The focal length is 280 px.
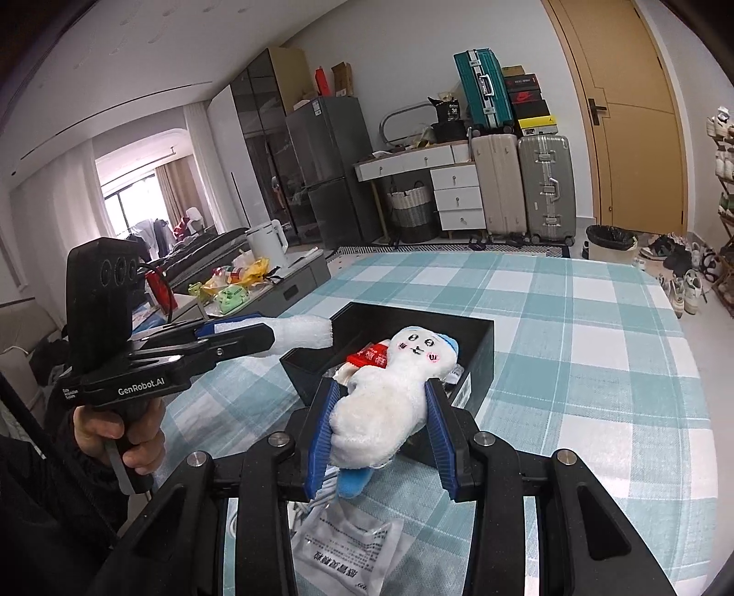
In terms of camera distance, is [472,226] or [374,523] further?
[472,226]

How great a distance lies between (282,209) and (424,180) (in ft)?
6.207

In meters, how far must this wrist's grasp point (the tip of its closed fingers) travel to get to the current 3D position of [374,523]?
0.139

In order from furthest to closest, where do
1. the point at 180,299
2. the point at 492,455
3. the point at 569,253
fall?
1. the point at 569,253
2. the point at 180,299
3. the point at 492,455

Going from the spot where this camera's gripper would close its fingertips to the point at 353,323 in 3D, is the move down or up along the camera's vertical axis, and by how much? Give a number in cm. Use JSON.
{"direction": "up", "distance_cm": 2.9}

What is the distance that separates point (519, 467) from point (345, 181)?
2571 mm

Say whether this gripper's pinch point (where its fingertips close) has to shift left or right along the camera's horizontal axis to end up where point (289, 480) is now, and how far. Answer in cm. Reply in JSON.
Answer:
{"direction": "left", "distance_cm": 2.4}

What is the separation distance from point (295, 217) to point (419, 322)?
322.3cm

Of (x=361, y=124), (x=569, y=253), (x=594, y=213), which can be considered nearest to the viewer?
(x=569, y=253)

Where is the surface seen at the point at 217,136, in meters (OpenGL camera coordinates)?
(-2.231, 2.486, -2.795)

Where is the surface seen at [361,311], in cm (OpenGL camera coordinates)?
(-2.3, 0.8, -35.9)

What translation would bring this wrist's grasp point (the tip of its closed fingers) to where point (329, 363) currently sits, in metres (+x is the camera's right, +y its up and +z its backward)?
(-0.062, -0.019, -0.208)

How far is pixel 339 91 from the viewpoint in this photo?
84.08 inches

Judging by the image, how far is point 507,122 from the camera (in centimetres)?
143.5

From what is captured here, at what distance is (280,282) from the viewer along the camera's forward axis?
112.7 centimetres

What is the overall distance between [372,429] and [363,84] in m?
2.941

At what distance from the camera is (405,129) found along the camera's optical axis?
2.062m

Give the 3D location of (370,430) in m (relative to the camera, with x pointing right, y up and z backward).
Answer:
(-0.003, -0.039, -0.093)

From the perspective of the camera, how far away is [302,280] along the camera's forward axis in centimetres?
123.6

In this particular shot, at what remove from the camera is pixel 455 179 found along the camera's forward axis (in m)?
1.817

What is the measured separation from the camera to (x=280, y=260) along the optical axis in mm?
1243

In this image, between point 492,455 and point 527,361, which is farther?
point 527,361

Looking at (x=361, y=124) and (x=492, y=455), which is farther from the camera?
(x=361, y=124)

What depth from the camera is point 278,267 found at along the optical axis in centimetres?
114.8

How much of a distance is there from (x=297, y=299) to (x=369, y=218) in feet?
5.153

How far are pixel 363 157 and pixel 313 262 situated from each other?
1.613m

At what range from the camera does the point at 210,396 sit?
0.380 m
